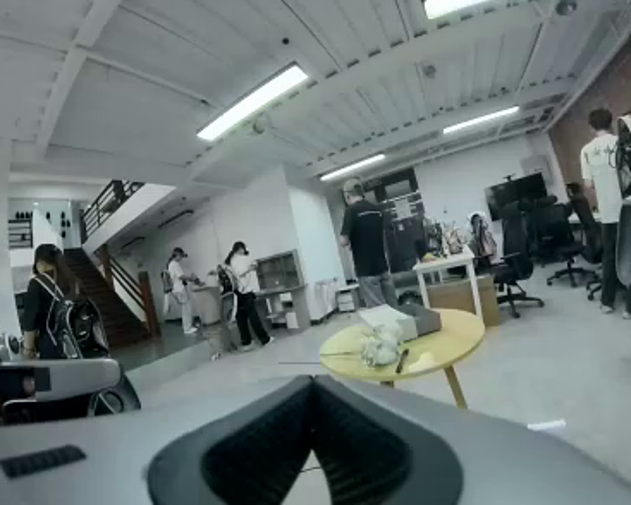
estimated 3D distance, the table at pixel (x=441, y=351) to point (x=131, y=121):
3.24 m
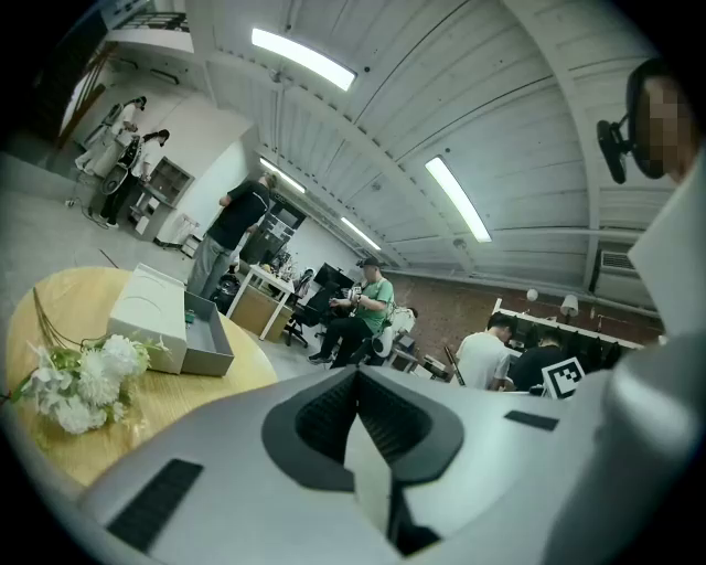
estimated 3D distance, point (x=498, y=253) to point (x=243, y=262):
5.93 m
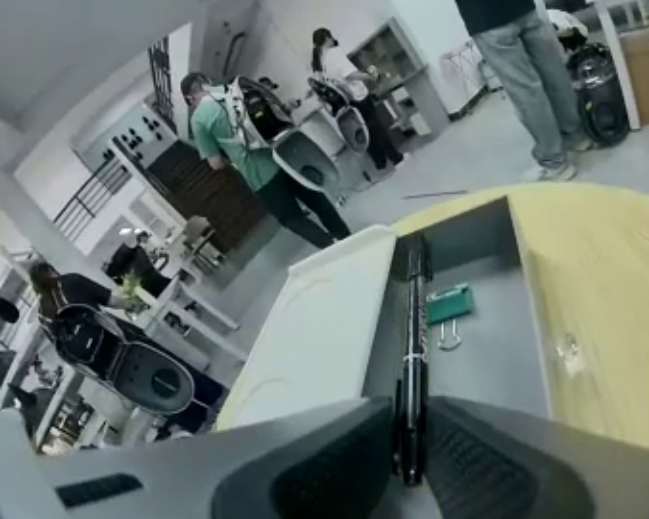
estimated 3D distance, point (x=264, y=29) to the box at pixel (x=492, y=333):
5.30 m
